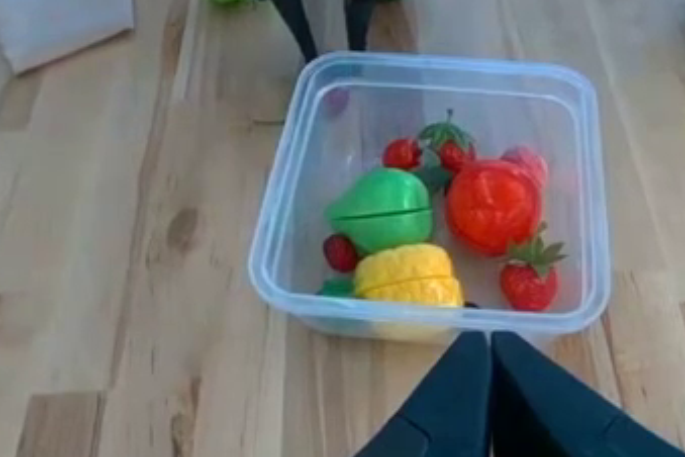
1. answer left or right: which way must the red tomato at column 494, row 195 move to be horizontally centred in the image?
left
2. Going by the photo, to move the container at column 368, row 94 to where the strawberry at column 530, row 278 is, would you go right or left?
right
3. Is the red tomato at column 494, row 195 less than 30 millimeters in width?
no
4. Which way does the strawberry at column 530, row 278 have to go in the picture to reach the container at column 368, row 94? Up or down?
up
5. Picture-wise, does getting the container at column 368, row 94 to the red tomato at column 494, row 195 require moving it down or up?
down
